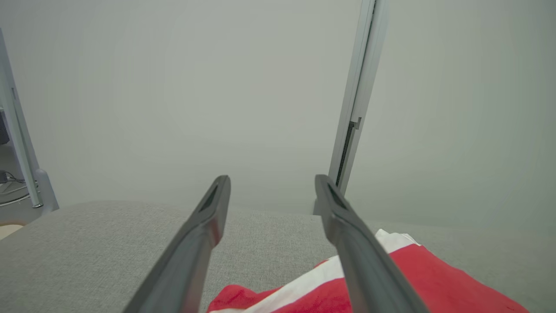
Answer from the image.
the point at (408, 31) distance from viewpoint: 53 centimetres
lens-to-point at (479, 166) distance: 66 centimetres
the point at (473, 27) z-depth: 52 centimetres
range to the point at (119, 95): 60 centimetres
